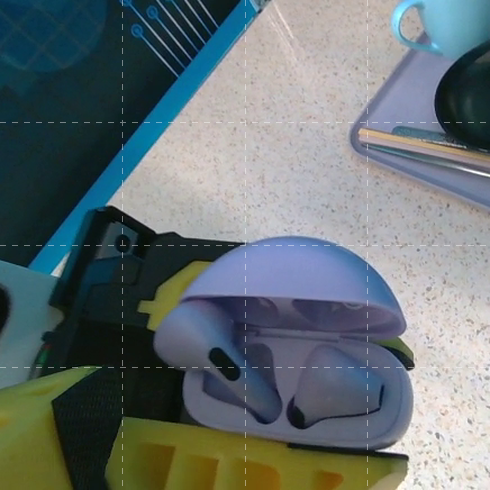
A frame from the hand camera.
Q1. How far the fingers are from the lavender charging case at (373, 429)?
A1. 0.015 metres

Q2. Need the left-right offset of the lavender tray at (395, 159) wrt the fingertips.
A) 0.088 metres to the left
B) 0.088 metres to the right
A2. B

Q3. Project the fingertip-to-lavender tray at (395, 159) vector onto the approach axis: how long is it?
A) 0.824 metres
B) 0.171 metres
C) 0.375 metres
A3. C

